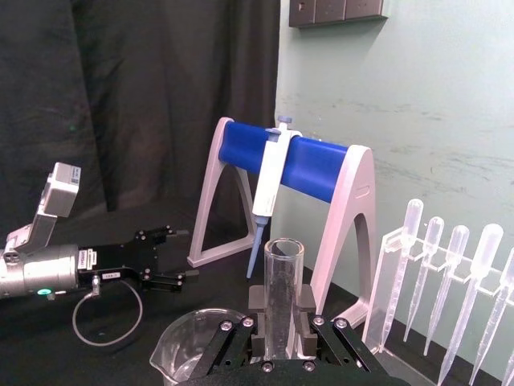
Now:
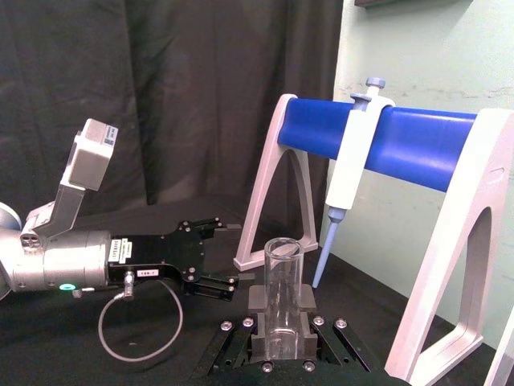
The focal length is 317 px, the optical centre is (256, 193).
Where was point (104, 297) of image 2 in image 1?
[75, 297]
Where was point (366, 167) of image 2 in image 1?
[282, 183]
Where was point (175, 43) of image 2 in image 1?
[126, 63]
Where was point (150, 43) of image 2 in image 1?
[102, 64]
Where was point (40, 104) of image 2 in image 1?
out of view
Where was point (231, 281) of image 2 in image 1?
[180, 277]
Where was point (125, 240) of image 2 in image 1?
[91, 250]
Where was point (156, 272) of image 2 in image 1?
[118, 274]
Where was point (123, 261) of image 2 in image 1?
[90, 268]
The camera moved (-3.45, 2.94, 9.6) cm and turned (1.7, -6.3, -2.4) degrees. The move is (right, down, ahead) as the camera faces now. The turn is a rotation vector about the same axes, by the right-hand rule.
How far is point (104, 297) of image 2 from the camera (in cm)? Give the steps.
In image 1: (75, 297)
Lens distortion: small
With the camera's turn undone = (75, 297) rotated by (-1.7, 6.3, 2.4) degrees = (113, 295)
Shift in x = 113 − 104 = 9 px, too small to triangulate
Estimated depth ≈ 44.0 cm
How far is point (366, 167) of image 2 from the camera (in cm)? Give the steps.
In image 1: (282, 183)
Lens distortion: small
With the camera's turn undone = (282, 183) rotated by (-1.7, 6.3, 2.4) degrees = (318, 194)
Shift in x = 318 − 366 = -48 px
Pixels from centre = 318 − 256 = 62 px
Depth = (focal length × move right − pixels from centre × move ahead) / shift = (317 × (-3.45) − 62 × 9.6) / (-48) = (-1093.65 − 595.2) / (-48) = -1688.85 / (-48) = 35.2 cm
